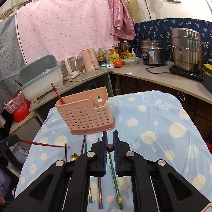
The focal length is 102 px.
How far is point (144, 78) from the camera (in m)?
0.658
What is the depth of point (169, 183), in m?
0.040
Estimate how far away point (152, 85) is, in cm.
72.5
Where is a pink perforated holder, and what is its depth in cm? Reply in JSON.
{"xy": [85, 112], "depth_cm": 32.8}
